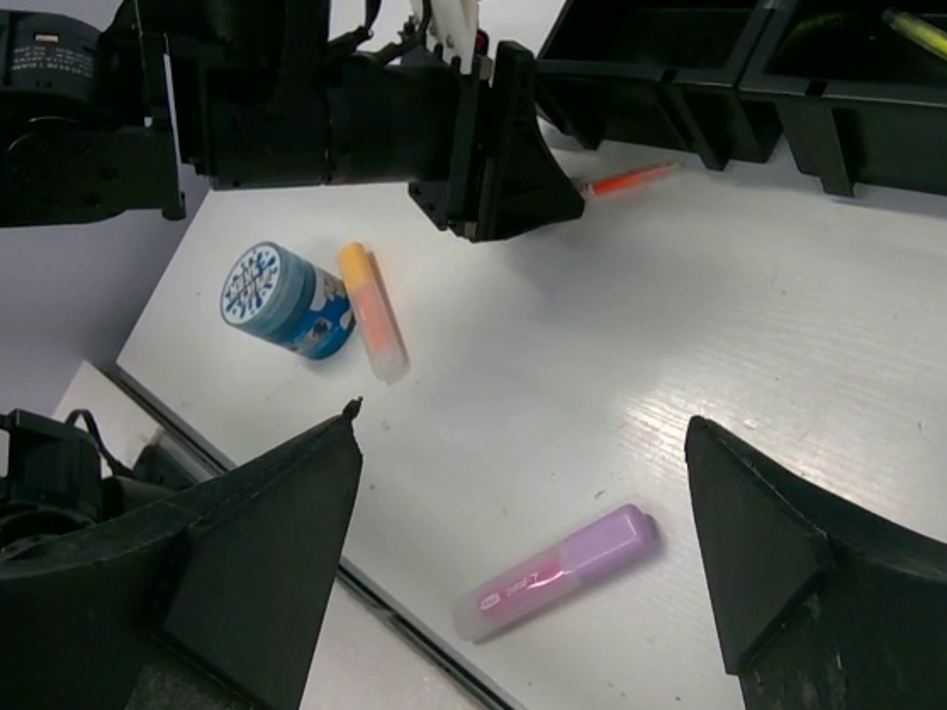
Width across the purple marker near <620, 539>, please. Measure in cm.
It measures about 2.3 centimetres.
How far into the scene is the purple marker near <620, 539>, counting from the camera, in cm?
The depth is 30.7 centimetres.
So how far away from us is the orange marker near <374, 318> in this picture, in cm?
The camera is 45.8 centimetres from the orange marker near <374, 318>.
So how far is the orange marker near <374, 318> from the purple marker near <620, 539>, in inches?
Roughly 9.5 inches.
